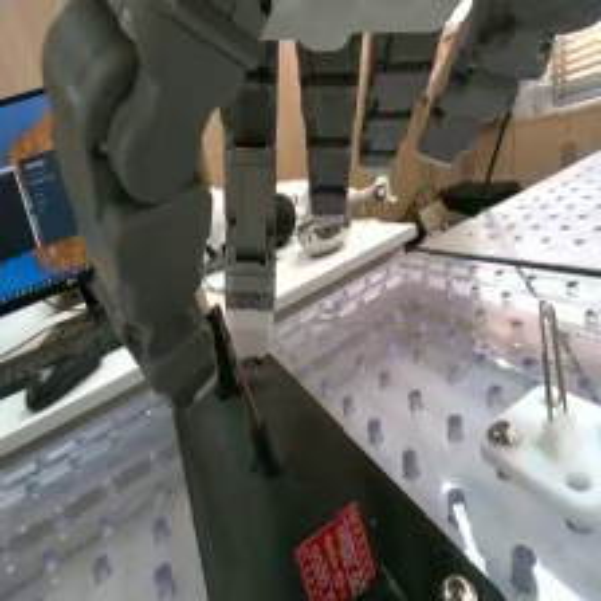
I want to know how far pixel 444,183 is from the camera. No need to be exact. Don't use digits.

three thousand one hundred sixty-one millimetres

I want to know how far pixel 382,435 is from the camera. No need to be exact. Don't use digits.

one hundred sixty-eight millimetres

I want to know how far pixel 186,537 is from the camera. No need to be exact. Don't use digits.

one hundred fifty-four millimetres

I want to know how far pixel 379,503 is from the camera. No need to be exact. Don't use digits.

one hundred twenty-eight millimetres

I want to know how far pixel 462,570 is from the camera. No need to be exact. Don't use digits.

one hundred one millimetres

I want to know how far pixel 578,52 is from the camera. No need to be exact. Don't use digits.

two thousand two hundred ninety-six millimetres

